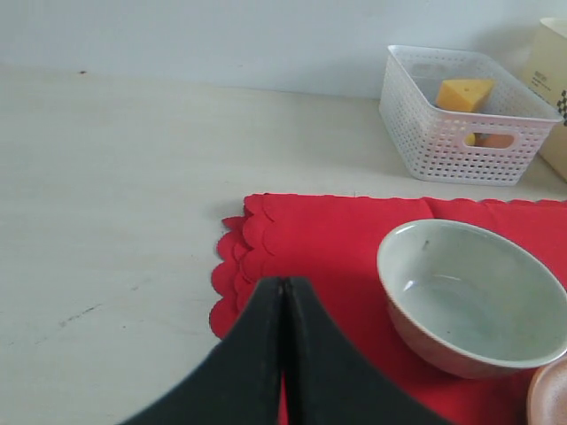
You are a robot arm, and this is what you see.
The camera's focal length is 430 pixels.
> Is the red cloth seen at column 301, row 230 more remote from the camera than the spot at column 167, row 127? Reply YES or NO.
NO.
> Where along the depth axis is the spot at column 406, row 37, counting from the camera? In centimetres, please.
Somewhere near 62.4 cm.
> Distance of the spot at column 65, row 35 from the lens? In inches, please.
About 24.2 in from the camera.
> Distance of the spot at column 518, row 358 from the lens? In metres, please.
Estimated at 0.297 m.
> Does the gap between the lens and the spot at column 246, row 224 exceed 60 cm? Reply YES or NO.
NO.
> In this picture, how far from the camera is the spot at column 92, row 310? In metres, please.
The spot at column 92, row 310 sits about 0.314 m away.
